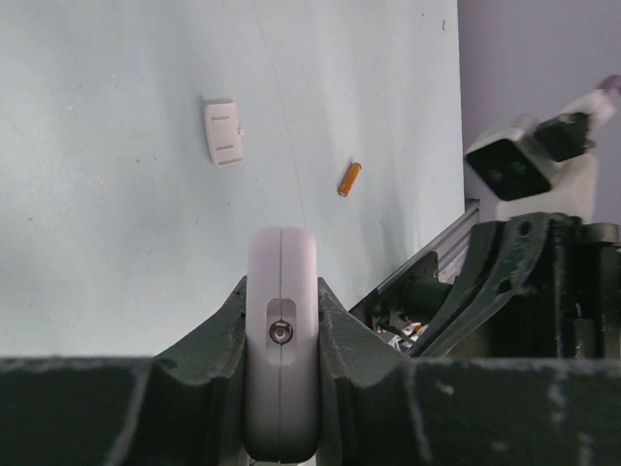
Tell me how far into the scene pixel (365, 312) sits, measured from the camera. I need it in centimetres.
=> Roughly 53.9 centimetres.
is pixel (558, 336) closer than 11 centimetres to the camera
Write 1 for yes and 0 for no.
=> 0
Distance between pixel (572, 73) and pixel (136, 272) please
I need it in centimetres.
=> About 69.7 centimetres, straight-line.
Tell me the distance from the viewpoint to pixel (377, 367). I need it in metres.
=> It's about 0.074 metres away.
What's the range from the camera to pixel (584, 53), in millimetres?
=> Its depth is about 639 millimetres.
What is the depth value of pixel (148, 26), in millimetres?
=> About 281 millimetres from the camera.
